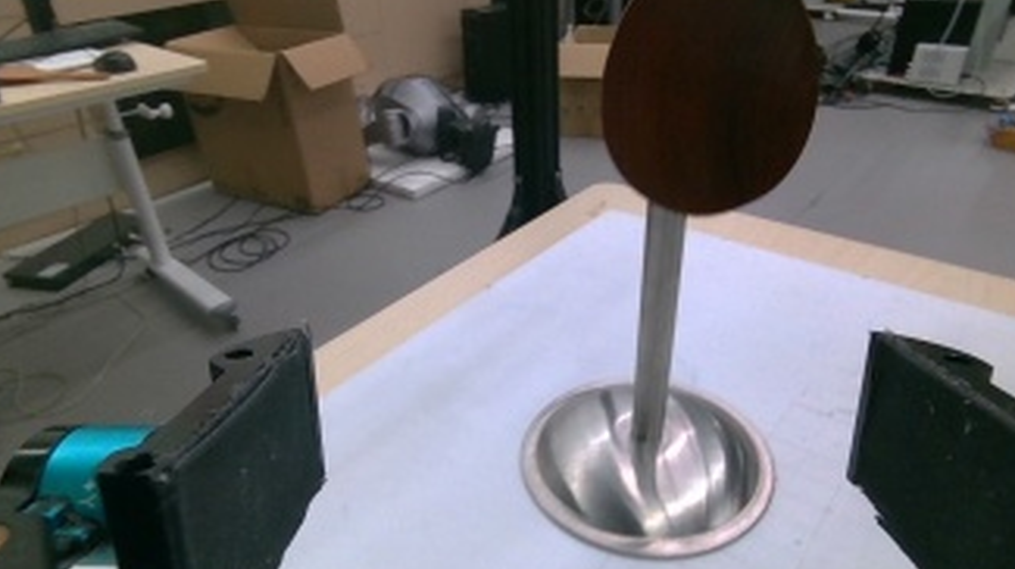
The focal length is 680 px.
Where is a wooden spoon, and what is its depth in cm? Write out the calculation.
Pixel: (713, 64)
Opposite edges: (604, 87), (816, 87)
Size in pixels = 816 - 604 = 212 px
Physical size ≈ 7.1 cm
Distance = focal length · physical size / size in pixels = 680 · 7.1 / 212 = 22.8 cm
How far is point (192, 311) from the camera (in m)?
1.78
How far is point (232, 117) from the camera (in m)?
2.19
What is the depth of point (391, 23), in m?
2.94
